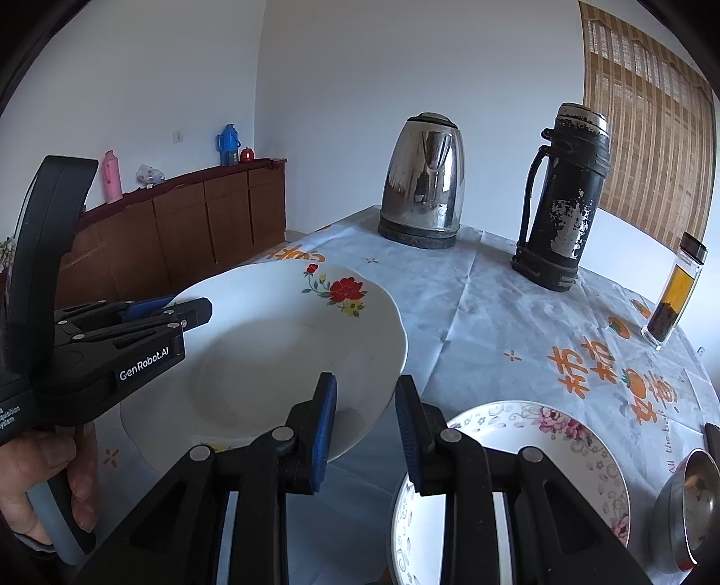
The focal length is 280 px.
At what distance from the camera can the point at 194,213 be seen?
1513mm

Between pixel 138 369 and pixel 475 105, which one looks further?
pixel 475 105

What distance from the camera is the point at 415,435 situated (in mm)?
76

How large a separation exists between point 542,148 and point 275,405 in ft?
1.635

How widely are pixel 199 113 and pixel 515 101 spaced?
2.245m

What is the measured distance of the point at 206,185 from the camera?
150.6cm

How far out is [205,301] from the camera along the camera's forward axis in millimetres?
174

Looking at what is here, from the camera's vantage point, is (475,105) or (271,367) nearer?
(271,367)

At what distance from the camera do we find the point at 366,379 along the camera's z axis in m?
0.133

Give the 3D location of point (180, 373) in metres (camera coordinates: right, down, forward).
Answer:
(-0.118, 0.041, 0.147)

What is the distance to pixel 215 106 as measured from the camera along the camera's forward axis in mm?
1579

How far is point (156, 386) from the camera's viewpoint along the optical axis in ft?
0.421

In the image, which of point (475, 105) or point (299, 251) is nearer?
point (299, 251)

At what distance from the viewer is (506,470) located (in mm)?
61

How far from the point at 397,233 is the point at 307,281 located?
320 millimetres

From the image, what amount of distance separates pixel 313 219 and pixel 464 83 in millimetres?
1586

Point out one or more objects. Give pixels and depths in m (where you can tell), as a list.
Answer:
- steel bowl (689, 504)
- tabletop (495, 306): 0.335 m

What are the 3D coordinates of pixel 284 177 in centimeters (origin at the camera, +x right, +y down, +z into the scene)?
(-67.8, -113.6, 212.7)
